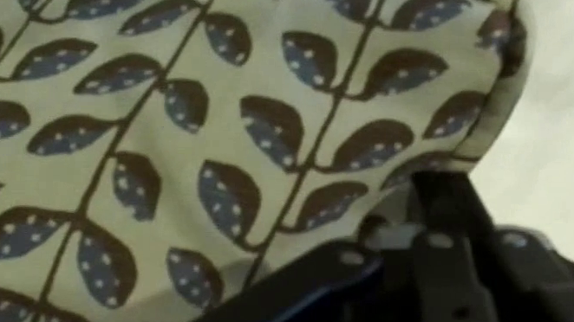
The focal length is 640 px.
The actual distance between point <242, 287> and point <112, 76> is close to 5.9 centimeters.
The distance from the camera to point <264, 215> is 14.4 centimeters.
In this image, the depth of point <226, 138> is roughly 14.6 centimeters.
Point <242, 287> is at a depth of 14.3 centimeters.
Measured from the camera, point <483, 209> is 14.1 centimeters away.
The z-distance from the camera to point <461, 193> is 15.0 centimeters.
